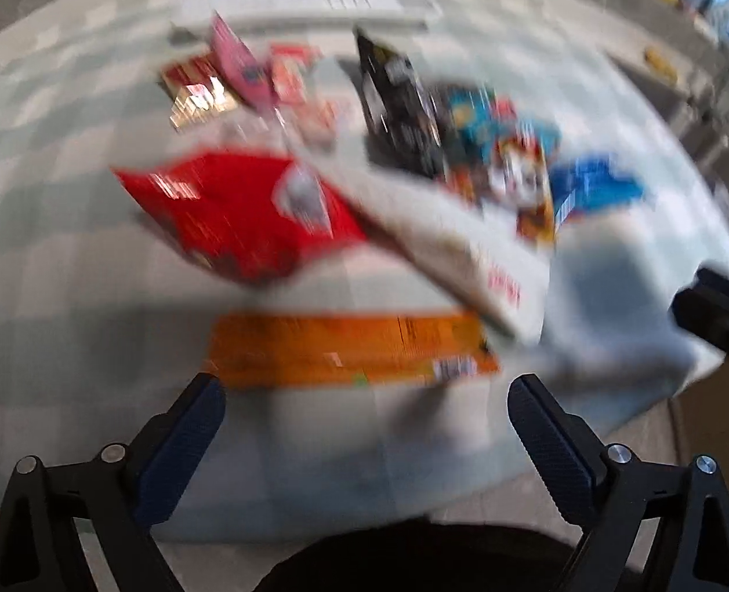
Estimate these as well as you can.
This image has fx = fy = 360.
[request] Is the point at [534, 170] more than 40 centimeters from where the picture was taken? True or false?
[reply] false
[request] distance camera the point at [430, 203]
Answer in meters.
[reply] The camera is 0.158 meters from the point at [430, 203].
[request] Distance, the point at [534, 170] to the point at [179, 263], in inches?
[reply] Around 8.0 inches.
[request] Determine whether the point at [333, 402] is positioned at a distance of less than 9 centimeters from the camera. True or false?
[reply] false
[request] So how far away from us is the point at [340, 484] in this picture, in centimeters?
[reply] I'd estimate 14.1 centimeters.
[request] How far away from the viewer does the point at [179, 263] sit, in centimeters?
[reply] The point at [179, 263] sits about 17.5 centimeters away.
